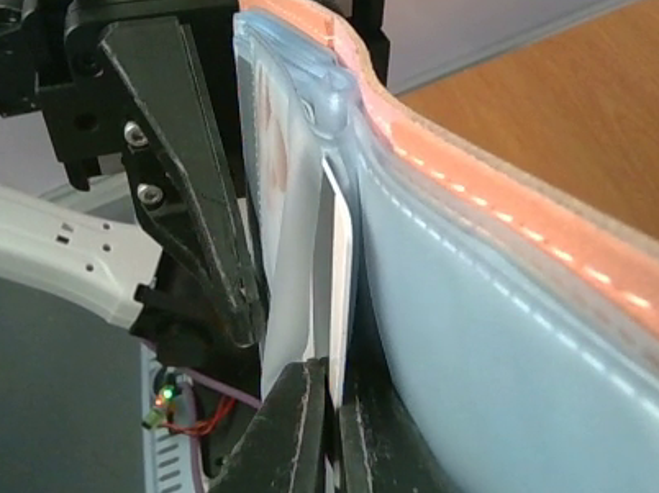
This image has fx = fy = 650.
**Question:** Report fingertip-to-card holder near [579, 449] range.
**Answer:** 4.0 cm.

